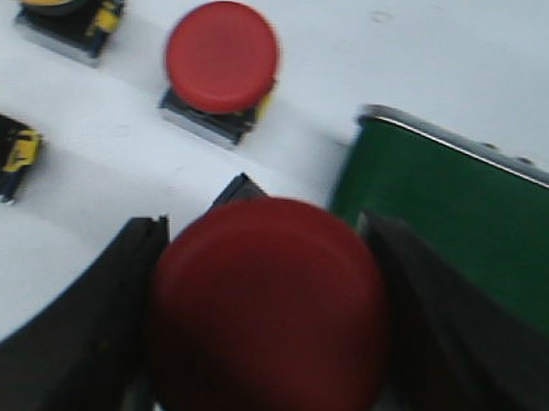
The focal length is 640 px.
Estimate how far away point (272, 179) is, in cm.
27.7
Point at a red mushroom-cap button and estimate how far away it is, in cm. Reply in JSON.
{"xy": [268, 319], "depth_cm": 9.5}
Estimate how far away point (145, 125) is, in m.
0.276
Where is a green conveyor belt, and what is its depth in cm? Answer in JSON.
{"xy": [520, 247], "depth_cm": 21.0}
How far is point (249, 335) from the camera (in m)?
0.095
